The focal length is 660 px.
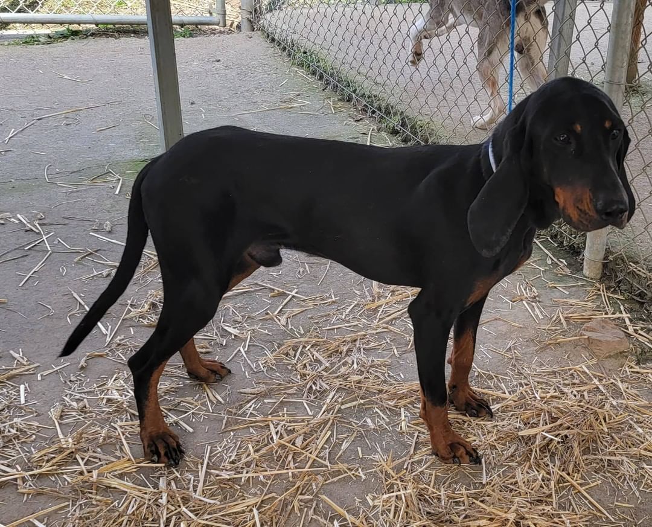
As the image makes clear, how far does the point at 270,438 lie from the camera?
8.50 ft

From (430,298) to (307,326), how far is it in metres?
1.14

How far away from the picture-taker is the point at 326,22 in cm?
917

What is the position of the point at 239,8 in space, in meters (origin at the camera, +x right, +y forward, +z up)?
(-1.28, 9.72, 3.75)

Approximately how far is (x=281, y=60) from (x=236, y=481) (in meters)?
6.52

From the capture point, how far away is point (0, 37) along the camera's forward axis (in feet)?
27.6

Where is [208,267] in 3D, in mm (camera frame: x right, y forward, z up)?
(-423, 2379, -15)

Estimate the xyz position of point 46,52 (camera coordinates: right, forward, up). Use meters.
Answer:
(-3.36, 7.94, 2.53)

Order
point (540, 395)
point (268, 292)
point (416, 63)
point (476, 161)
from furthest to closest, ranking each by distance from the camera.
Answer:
1. point (416, 63)
2. point (268, 292)
3. point (540, 395)
4. point (476, 161)

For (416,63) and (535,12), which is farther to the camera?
(416,63)

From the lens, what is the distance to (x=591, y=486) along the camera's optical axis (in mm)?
2367

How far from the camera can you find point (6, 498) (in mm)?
2291

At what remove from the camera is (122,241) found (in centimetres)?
402

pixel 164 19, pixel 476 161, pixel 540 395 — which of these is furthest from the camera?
pixel 164 19

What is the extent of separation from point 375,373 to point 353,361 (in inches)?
5.3

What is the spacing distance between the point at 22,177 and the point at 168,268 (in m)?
3.01

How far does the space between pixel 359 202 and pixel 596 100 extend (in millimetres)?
838

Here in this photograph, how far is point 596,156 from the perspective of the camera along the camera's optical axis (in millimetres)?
1962

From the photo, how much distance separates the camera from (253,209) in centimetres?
238

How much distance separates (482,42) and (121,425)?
454 cm

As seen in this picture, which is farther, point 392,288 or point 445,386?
point 392,288

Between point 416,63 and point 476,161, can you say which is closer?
point 476,161

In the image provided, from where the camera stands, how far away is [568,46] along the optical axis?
13.4 ft
